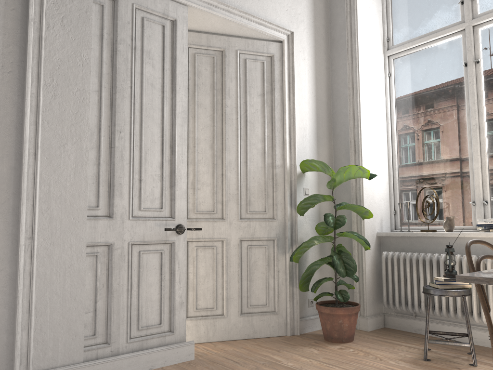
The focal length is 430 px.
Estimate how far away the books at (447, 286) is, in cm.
331.7
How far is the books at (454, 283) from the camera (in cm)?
331.3
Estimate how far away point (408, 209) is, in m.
4.123
